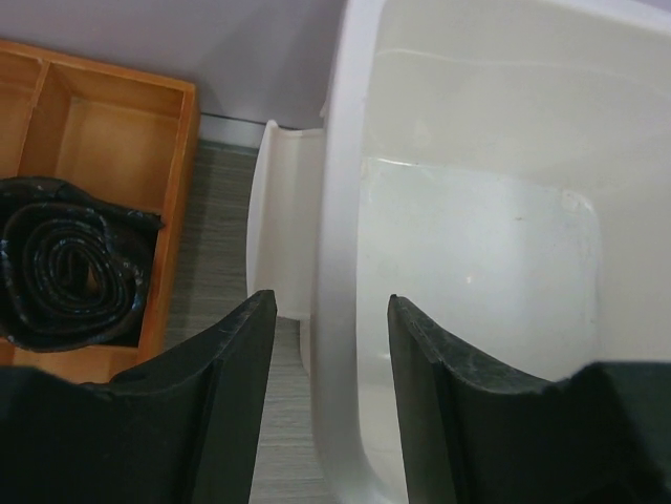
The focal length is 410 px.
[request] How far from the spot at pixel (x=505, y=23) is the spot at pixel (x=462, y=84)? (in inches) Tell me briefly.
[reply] Around 2.0 in, point to point.
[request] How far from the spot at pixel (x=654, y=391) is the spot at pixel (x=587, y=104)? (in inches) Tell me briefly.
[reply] Around 10.8 in, point to point.
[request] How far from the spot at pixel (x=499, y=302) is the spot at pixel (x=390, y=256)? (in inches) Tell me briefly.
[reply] Around 4.2 in, point to point.
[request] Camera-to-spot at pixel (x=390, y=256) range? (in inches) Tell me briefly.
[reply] 13.2 in or so.
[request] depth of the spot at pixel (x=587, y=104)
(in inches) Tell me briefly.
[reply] Approximately 9.9 in.
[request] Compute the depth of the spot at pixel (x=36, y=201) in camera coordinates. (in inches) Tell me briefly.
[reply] Around 8.5 in.
